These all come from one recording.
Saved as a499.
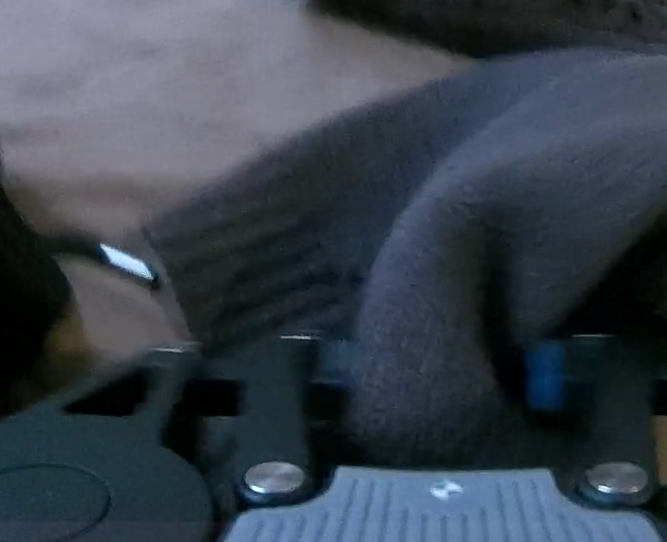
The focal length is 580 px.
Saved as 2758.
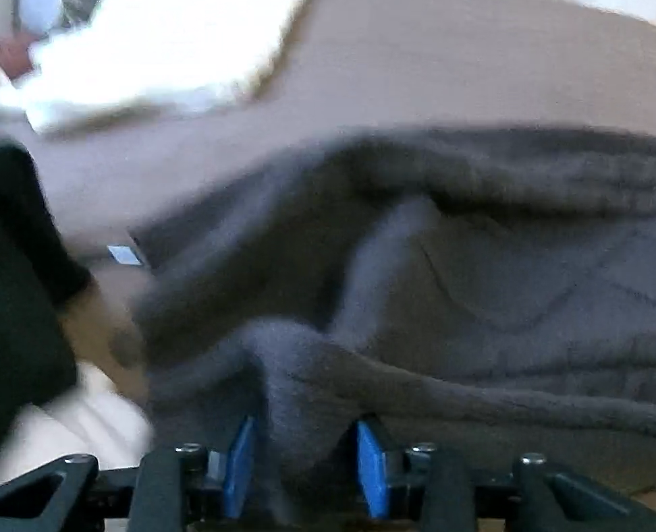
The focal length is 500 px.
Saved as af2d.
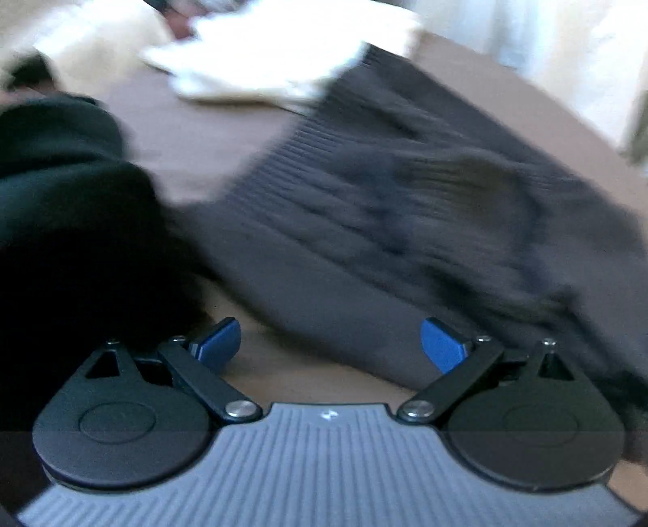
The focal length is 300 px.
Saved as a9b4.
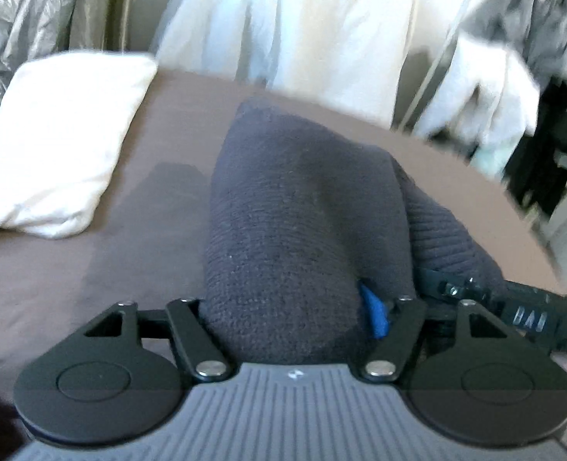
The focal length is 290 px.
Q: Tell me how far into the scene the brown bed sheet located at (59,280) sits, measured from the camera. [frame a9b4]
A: Depth: 21.7 centimetres.
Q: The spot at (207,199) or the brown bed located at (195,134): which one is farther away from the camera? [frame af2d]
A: The more distant is the brown bed located at (195,134).
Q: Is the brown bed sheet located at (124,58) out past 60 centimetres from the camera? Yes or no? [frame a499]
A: No
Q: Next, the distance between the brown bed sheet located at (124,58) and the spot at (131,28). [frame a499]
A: The distance is about 2.1 centimetres.
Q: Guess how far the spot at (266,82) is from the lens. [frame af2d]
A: 27.6 centimetres from the camera.
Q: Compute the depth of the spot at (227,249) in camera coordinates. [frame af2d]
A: The depth is 20.6 centimetres.
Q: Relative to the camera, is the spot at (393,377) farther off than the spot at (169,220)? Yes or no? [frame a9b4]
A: No
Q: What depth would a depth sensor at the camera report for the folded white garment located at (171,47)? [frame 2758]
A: Roughly 49.8 centimetres.
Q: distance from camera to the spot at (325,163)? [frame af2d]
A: Approximately 25.1 centimetres.
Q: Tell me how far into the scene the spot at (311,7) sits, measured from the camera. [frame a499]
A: 25.9 centimetres or so.
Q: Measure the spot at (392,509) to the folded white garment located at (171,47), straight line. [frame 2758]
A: My estimate is 52.7 centimetres.
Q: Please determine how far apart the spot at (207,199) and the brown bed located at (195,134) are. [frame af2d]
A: My estimate is 9.1 centimetres.
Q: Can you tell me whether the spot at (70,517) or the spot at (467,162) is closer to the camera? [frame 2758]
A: The closer one is the spot at (70,517).
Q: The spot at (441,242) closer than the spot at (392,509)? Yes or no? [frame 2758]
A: No
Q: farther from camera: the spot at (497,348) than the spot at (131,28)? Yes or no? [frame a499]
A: No
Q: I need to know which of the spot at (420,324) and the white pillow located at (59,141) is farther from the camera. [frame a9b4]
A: The white pillow located at (59,141) is the farther one.
